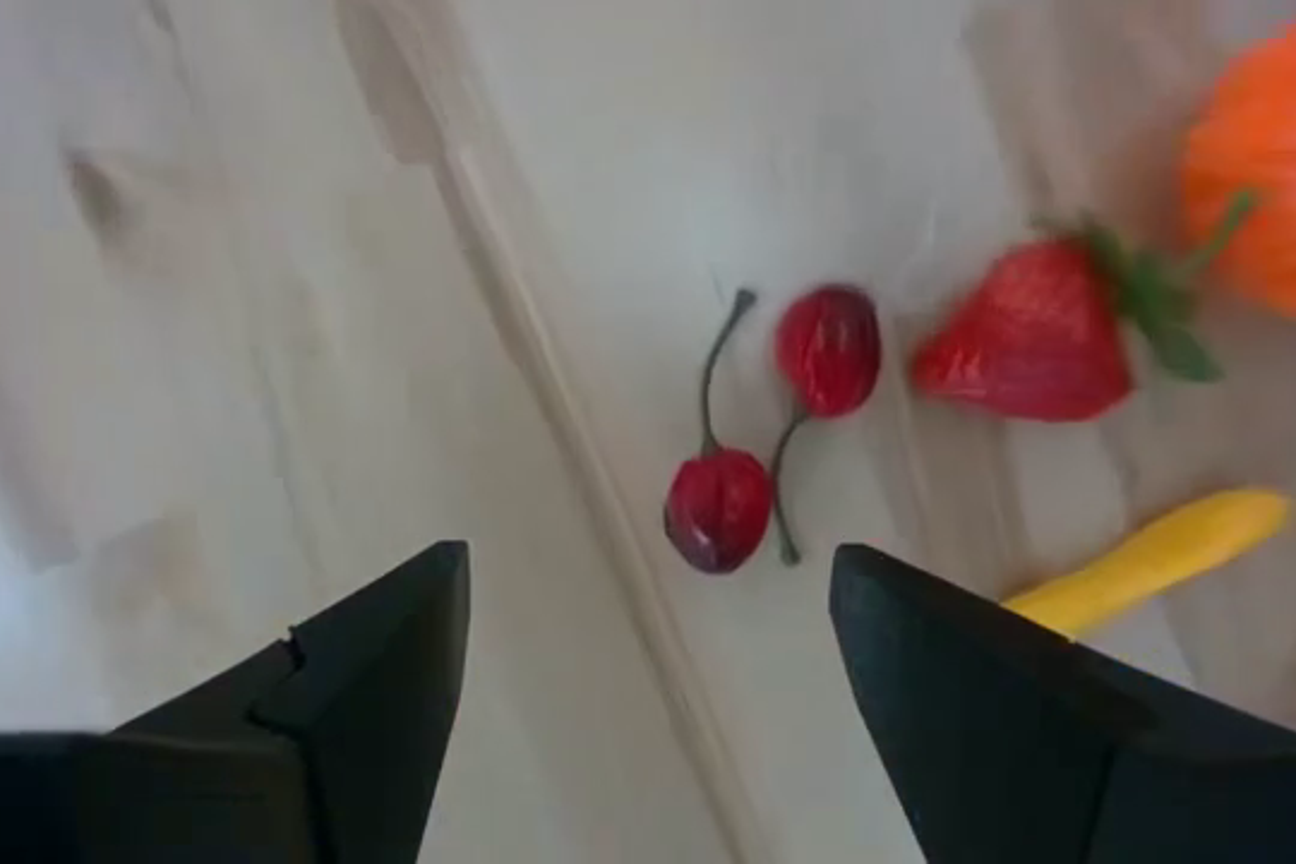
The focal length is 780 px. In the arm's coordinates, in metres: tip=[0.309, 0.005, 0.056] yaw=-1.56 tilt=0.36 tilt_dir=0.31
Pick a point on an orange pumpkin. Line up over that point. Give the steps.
Orange pumpkin: at (1266, 140)
Spot straight below the gripper: (659, 536)
Offset right in the picture ≈ 0.094 m
Offset up in the picture ≈ 0.064 m
Picture right, in the arm's axes = (cos(yaw), sin(yaw)) = (cos(-1.56), sin(-1.56)) = (0.011, -1.000)
Picture up, in the arm's axes = (-sin(yaw), cos(yaw)) = (1.000, 0.011)
Move = offset right · picture right + offset up · picture up = 0.094 · (0.011, -1.000) + 0.064 · (1.000, 0.011) = (0.065, -0.093) m
Target = tip + move = (0.309, 0.005) + (0.065, -0.093) = (0.374, -0.088) m
Length of the move = √(0.065² + (-0.093)²) = 0.113 m
Lined up before the move (within 0.02 m)? 0.113 ≥ 0.02, so no
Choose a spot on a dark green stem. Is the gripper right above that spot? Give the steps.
Dark green stem: at (745, 291)
Spot straight below the gripper: (659, 536)
Offset right in the picture ≈ 0.018 m
Offset up in the picture ≈ 0.048 m
Picture right, in the arm's axes = (cos(yaw), sin(yaw)) = (cos(-1.56), sin(-1.56)) = (0.011, -1.000)
Picture up, in the arm's axes = (-sin(yaw), cos(yaw)) = (1.000, 0.011)
Move = offset right · picture right + offset up · picture up = 0.018 · (0.011, -1.000) + 0.048 · (1.000, 0.011) = (0.048, -0.017) m
Target = tip + move = (0.309, 0.005) + (0.048, -0.017) = (0.357, -0.012) m
Length of the move = √(0.048² + (-0.017)²) = 0.051 m
Lined up (within 0.02 m)? 0.051 ≥ 0.02, so no
